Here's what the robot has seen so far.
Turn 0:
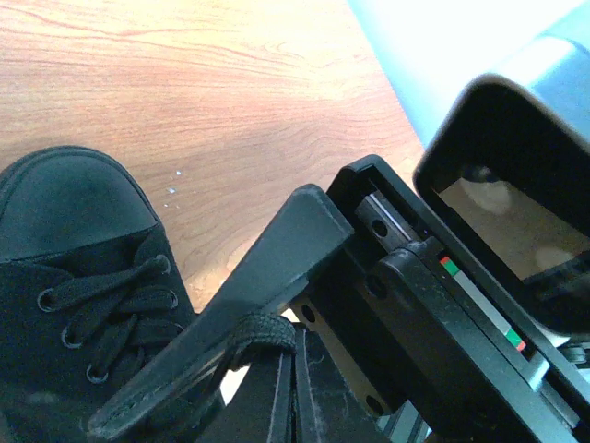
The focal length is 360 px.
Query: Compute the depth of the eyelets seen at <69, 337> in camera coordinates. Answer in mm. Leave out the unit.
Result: 137
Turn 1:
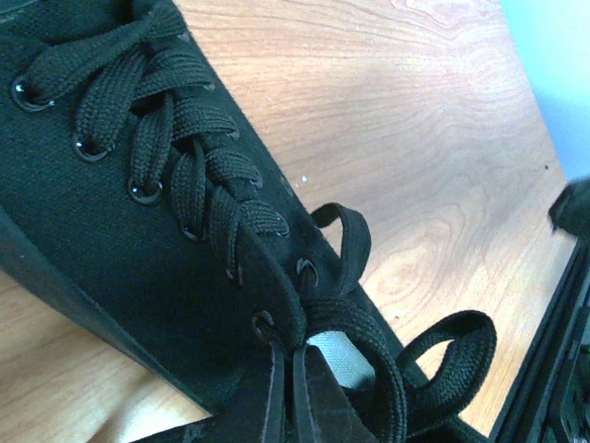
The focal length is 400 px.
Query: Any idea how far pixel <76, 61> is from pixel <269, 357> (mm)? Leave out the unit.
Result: 87
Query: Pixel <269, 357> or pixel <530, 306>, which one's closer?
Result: pixel <269, 357>
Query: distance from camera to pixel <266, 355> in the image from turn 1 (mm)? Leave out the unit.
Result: 83
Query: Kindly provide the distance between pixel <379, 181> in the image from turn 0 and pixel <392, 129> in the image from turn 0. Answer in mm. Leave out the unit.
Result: 492
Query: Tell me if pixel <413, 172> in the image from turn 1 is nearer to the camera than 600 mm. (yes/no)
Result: Yes.
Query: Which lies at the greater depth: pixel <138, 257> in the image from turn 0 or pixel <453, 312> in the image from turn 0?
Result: pixel <138, 257> in the image from turn 0
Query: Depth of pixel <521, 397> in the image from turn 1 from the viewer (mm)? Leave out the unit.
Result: 315
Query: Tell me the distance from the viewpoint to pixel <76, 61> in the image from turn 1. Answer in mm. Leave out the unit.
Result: 99
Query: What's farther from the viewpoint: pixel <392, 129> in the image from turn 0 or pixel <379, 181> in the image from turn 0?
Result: pixel <392, 129> in the image from turn 0
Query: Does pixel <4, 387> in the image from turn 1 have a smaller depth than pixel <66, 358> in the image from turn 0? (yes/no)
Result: Yes.
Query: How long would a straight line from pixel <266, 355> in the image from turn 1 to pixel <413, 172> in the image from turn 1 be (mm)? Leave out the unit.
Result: 231
